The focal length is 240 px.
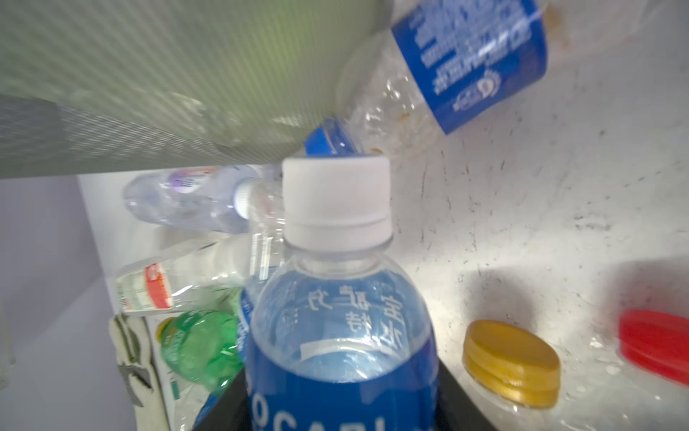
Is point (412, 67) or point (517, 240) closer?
point (412, 67)

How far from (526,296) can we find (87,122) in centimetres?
20.8

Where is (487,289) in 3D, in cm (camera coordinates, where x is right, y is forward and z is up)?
(8.9, 14.7, -4.6)

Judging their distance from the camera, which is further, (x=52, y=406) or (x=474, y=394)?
(x=52, y=406)

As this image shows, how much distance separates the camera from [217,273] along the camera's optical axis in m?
0.208

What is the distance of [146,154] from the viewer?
0.106 m

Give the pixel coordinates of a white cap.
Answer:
[337,204]

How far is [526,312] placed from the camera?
0.138 meters

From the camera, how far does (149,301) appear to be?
9.32 inches

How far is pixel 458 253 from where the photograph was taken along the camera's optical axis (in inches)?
5.99

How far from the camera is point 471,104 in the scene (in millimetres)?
101

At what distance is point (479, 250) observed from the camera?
146mm

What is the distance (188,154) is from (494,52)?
0.458 feet

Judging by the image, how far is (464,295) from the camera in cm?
15.3

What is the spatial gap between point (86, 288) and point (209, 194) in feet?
1.607

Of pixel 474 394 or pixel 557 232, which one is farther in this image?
pixel 474 394

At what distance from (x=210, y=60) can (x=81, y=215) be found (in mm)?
604

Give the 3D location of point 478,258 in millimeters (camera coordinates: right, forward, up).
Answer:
(84, 147, -28)
